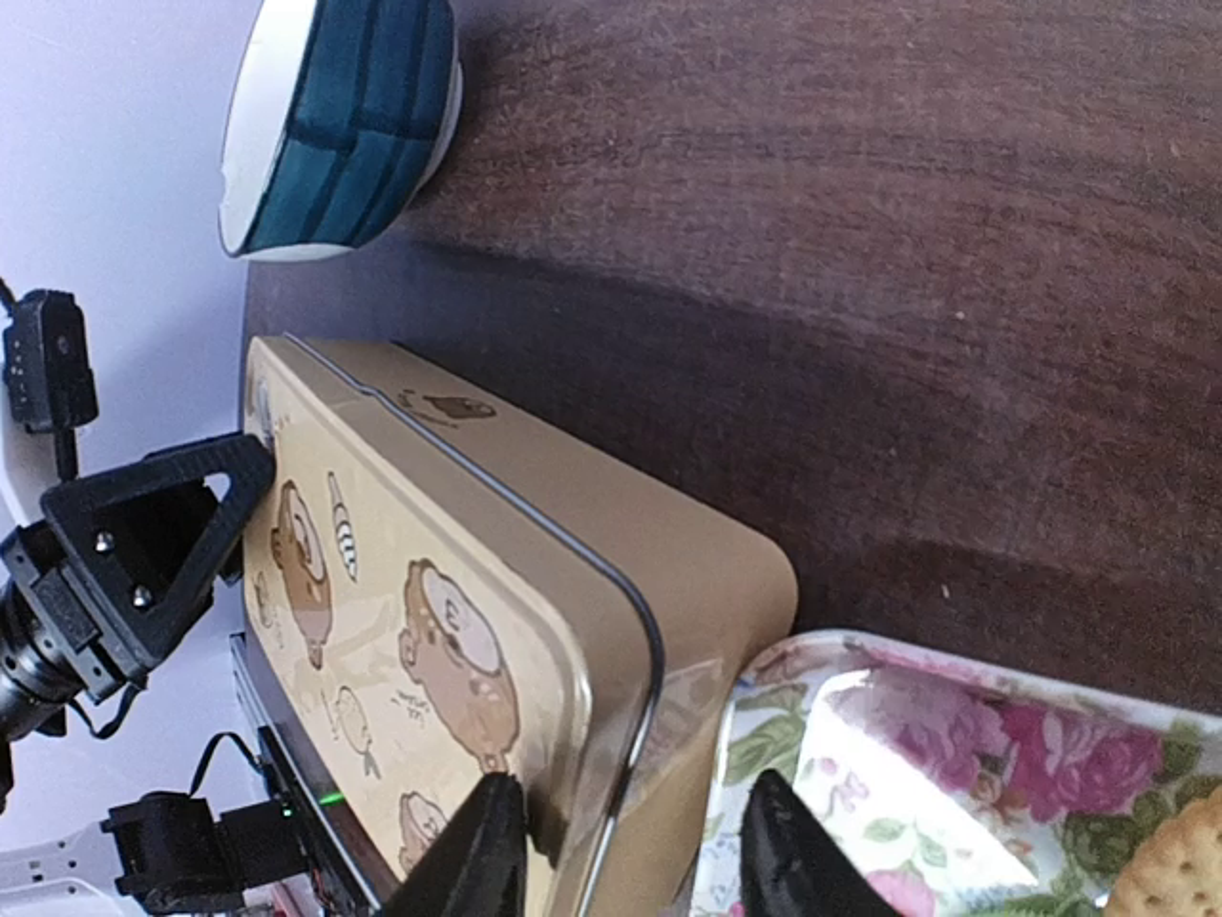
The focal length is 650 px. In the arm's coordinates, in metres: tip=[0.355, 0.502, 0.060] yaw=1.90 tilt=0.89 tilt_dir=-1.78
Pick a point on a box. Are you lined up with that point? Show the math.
Box: at (482, 597)
Where the gripper would land if it went straight down: (631, 801)
Gap right in the image: about -0.015 m
Gap up in the image: about 0.034 m
Image right, in the arm's axes = (cos(yaw), sin(yaw)) = (cos(1.90), sin(1.90)) = (-0.323, 0.946)
Image up, in the arm's axes = (-sin(yaw), cos(yaw)) = (-0.946, -0.323)
Move = gap right * image right + gap up * image up = -0.015 * (-0.323, 0.946) + 0.034 * (-0.946, -0.323) = (-0.027, -0.025) m
Target = tip + move = (0.355, 0.502) + (-0.027, -0.025) = (0.328, 0.477) m
Distance to move = sqrt((-0.027)^2 + (-0.025)^2) = 0.037 m
Lined up (within 0.02 m)? 0.037 >= 0.02, so no
